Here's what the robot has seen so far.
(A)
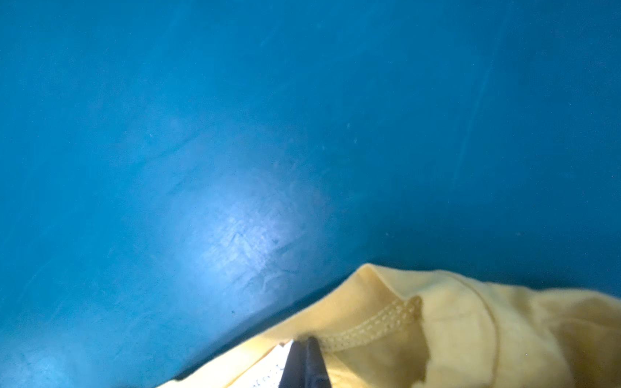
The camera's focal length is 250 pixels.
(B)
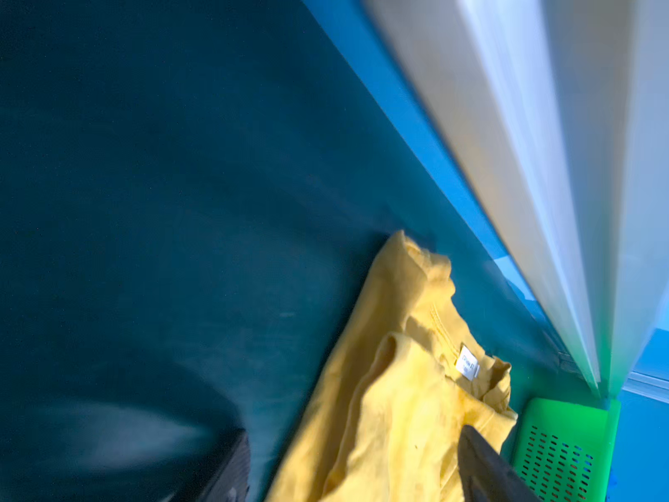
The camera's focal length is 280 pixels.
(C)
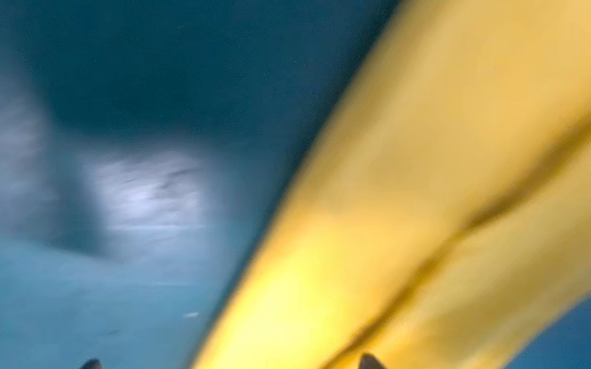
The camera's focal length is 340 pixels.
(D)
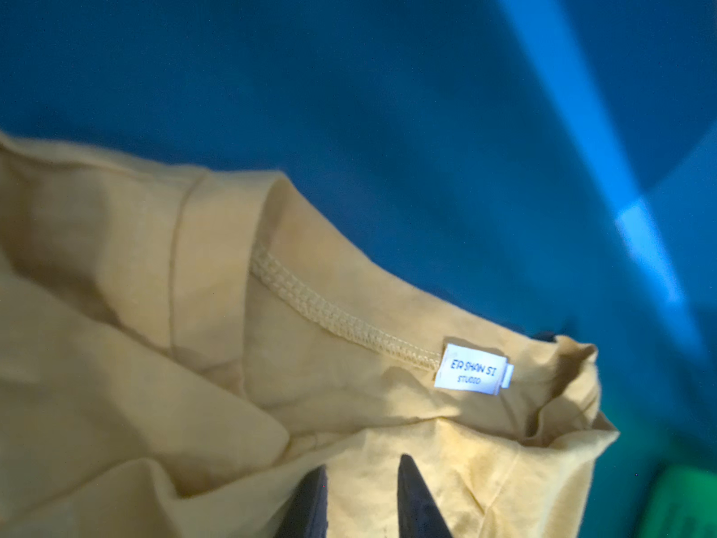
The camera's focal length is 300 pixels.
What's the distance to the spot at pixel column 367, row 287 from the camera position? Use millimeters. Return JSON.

{"answer_mm": 105}

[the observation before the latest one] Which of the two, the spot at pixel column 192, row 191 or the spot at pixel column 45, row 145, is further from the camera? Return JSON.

{"answer": "spot at pixel column 192, row 191"}

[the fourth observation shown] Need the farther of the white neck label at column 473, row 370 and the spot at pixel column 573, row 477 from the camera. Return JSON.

{"answer": "spot at pixel column 573, row 477"}

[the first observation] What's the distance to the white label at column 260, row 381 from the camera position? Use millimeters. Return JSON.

{"answer_mm": 100}

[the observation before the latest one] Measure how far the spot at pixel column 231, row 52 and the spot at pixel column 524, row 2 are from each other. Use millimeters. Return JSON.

{"answer_mm": 93}

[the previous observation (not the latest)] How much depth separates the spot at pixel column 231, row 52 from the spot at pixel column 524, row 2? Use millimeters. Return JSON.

{"answer_mm": 27}

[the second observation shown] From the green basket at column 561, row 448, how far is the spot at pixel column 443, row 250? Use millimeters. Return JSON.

{"answer_mm": 362}

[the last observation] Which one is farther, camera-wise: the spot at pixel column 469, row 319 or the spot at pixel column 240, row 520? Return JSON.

{"answer": "spot at pixel column 469, row 319"}

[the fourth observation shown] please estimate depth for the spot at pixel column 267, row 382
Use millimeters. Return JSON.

{"answer_mm": 89}

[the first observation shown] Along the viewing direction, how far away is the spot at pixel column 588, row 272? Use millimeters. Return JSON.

{"answer_mm": 73}

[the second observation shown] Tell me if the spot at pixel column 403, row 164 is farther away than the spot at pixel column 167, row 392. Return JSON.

{"answer": true}

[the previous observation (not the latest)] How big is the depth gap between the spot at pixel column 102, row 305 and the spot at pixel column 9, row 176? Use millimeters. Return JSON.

{"answer_mm": 38}

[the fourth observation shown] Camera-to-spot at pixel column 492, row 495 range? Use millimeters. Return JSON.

{"answer_mm": 134}

